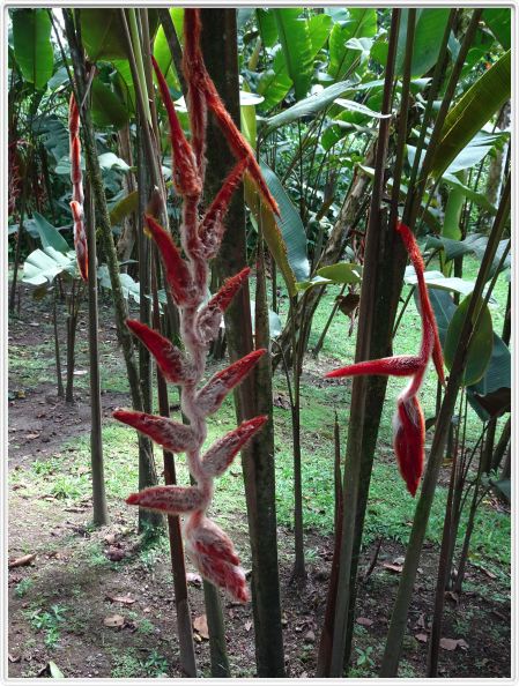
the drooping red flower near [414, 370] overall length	0.4 m
